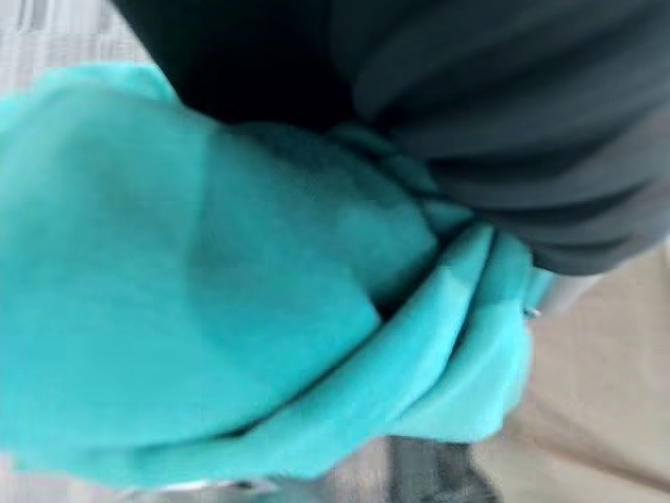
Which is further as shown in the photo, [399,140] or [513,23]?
[399,140]

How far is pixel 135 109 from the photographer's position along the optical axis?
6.0 cm

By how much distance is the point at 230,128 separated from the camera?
6.5cm

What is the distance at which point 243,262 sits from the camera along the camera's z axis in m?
0.062

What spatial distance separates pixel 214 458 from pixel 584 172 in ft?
0.311

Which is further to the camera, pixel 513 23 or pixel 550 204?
pixel 550 204

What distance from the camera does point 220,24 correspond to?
0.222 feet

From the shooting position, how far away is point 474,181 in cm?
6.9

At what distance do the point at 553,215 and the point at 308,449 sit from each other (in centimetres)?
7.6

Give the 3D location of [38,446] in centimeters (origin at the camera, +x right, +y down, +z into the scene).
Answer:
(-6.5, 3.9, 6.6)

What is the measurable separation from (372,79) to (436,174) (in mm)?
24

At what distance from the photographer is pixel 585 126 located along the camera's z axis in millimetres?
53

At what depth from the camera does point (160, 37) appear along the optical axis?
7.2cm

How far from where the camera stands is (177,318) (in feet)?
0.192

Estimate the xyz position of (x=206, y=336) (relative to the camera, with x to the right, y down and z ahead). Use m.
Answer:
(-0.026, 0.014, 0.060)

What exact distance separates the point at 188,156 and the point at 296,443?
0.206 ft

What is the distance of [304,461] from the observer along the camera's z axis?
0.074m

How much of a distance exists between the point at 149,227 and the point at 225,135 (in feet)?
0.075

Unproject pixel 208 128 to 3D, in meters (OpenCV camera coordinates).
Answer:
(-0.027, -0.026, 0.063)
